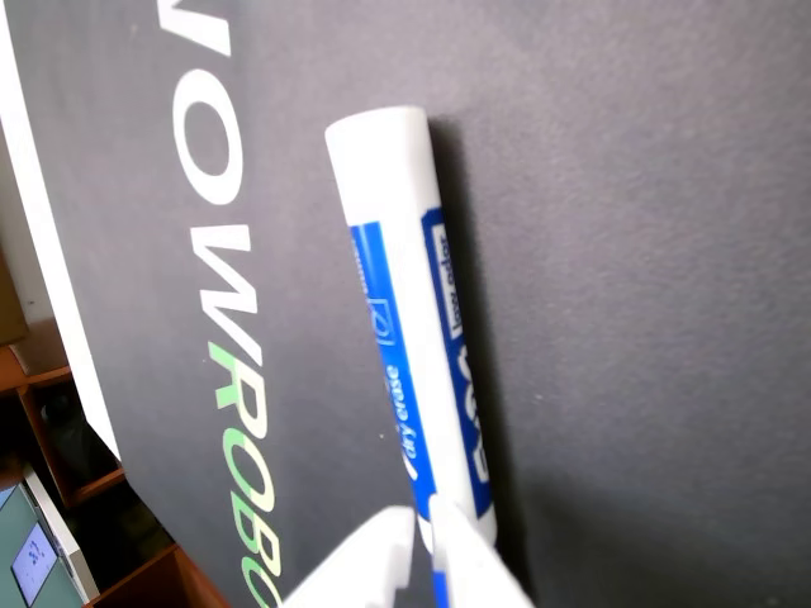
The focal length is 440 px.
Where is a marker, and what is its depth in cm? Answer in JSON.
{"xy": [382, 155], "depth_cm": 7.6}
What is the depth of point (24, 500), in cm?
173.8
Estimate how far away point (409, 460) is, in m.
0.09
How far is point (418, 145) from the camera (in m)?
0.08
